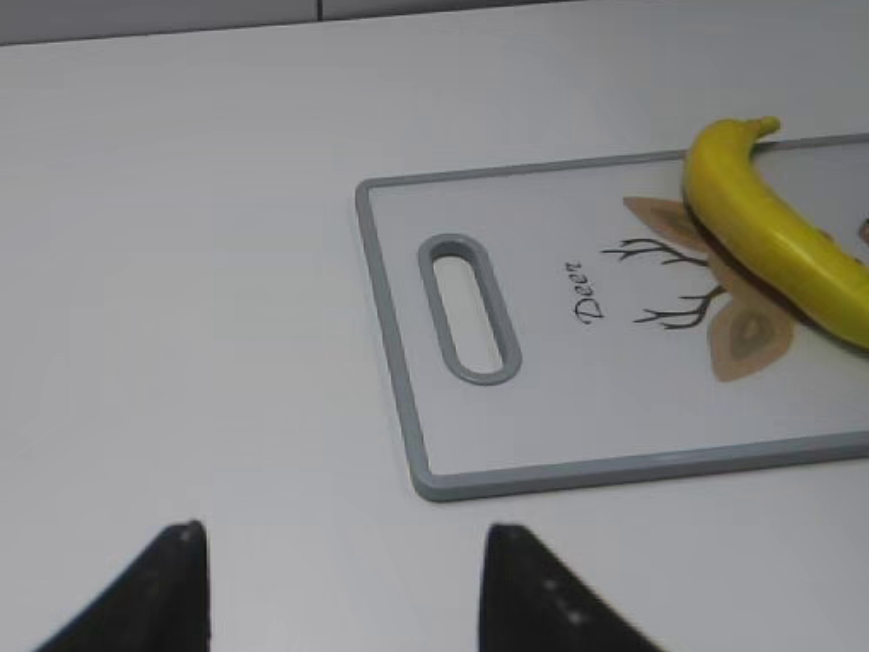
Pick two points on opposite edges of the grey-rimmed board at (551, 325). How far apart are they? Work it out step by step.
Physical size ≈ 21.2 cm
Edges: (383, 342), (779, 302)
Apparent size = √((779 - 383)² + (342 - 302)²) = 398 px
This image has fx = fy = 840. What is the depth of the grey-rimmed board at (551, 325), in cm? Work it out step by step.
Distance = focal length · physical size / apparent size = 840 · 21.2 / 398 = 44.7 cm
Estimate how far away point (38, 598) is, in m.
0.357
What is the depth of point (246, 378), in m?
0.431
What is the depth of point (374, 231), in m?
0.490
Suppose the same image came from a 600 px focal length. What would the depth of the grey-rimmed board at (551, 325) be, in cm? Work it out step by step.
Distance = focal length · physical size / apparent size = 600 · 21.2 / 398 = 32.0 cm
